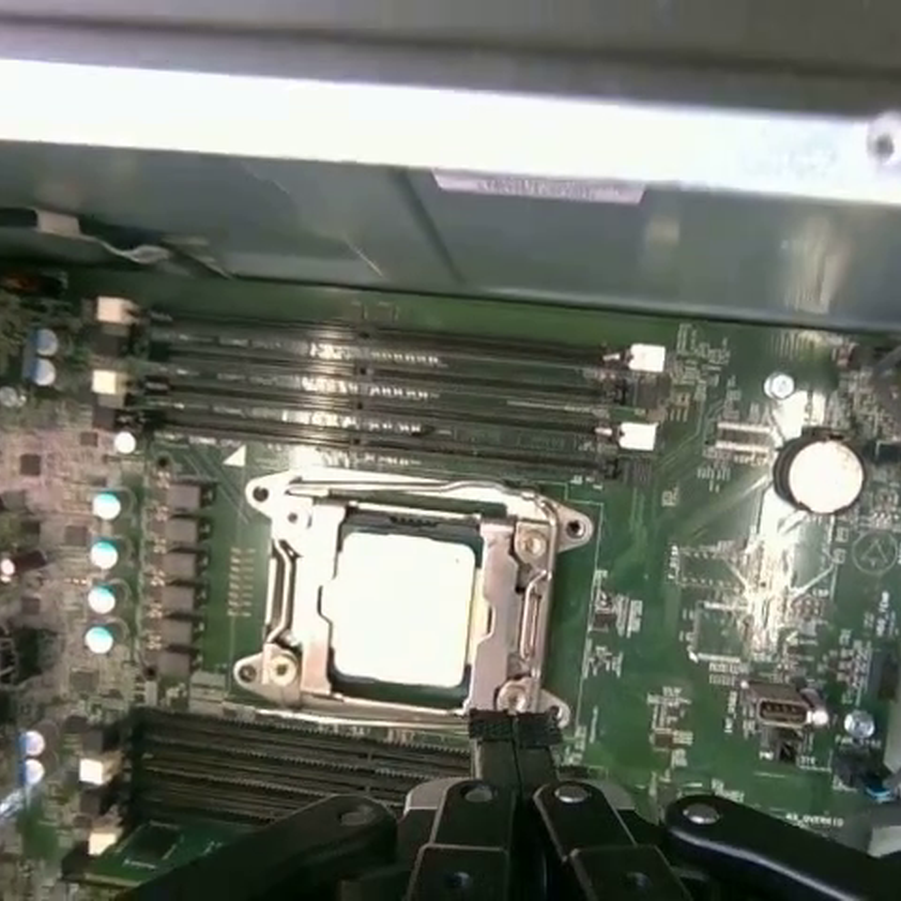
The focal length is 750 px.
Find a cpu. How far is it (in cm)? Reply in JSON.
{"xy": [404, 601], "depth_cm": 21.6}
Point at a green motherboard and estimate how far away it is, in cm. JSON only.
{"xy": [714, 582], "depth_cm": 21.7}
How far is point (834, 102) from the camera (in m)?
0.064
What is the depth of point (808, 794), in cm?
21.9
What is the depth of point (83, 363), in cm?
22.8
